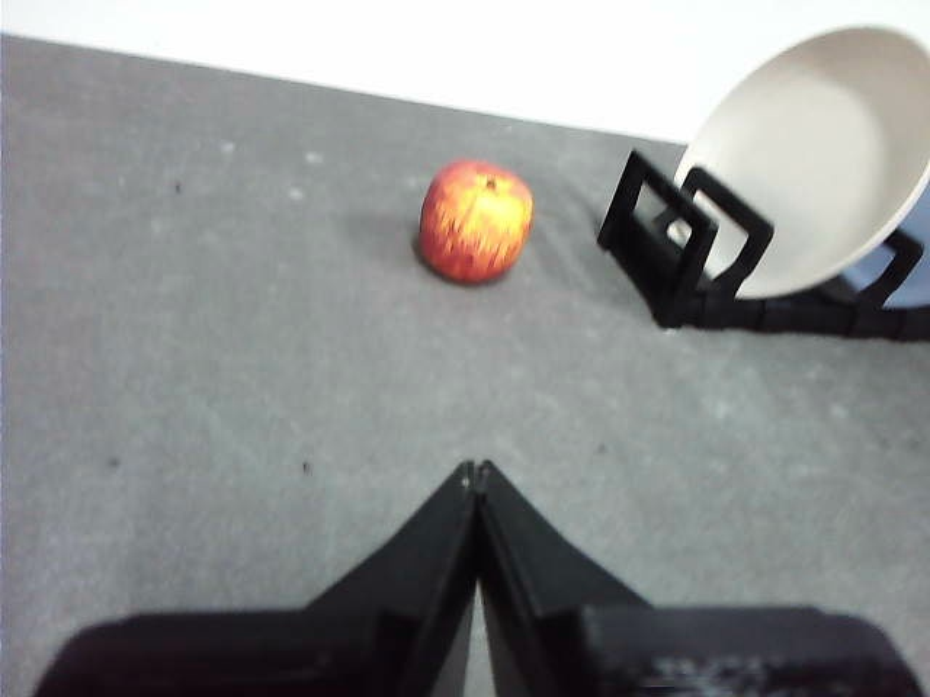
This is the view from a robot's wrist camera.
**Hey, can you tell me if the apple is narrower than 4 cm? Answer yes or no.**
no

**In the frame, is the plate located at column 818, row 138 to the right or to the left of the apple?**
right

